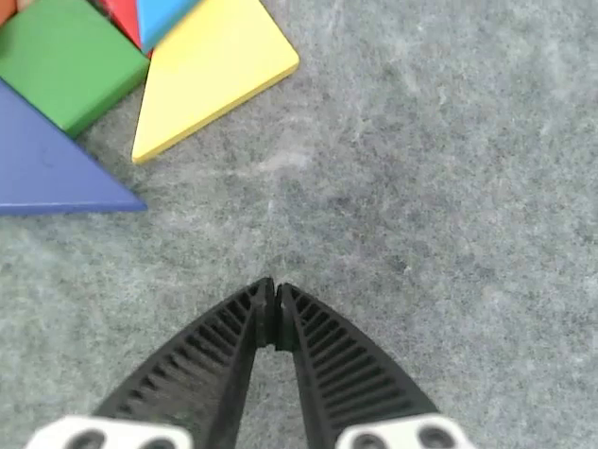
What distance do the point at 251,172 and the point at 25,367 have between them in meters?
0.09

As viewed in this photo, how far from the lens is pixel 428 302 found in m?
0.16

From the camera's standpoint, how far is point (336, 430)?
0.255 ft

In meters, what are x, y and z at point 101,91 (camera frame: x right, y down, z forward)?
(-0.061, -0.041, 0.131)

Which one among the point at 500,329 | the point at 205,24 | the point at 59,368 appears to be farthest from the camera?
the point at 500,329

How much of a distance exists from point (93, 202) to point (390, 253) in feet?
0.33

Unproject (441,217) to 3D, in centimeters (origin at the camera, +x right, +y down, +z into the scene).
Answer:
(5.5, -0.3, 16.7)

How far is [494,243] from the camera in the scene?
17.2cm

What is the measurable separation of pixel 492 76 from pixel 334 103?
2.87 inches

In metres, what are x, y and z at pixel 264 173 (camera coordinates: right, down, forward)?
(-0.012, -0.018, 0.151)

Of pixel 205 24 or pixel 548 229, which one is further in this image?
pixel 548 229

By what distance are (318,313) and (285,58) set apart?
91mm

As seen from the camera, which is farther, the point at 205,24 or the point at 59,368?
the point at 205,24

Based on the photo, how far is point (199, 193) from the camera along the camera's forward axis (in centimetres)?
14.4

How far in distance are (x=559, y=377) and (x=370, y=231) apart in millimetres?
97

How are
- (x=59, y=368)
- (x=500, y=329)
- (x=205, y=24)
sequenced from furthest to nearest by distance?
(x=500, y=329) → (x=205, y=24) → (x=59, y=368)

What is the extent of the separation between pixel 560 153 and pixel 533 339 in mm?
80

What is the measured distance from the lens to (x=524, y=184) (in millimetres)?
179

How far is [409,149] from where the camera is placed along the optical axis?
0.17 metres

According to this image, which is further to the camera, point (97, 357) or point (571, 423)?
point (571, 423)

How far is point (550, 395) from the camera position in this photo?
0.556ft

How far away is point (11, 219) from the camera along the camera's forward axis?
12.8 centimetres

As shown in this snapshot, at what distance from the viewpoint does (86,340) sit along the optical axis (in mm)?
129
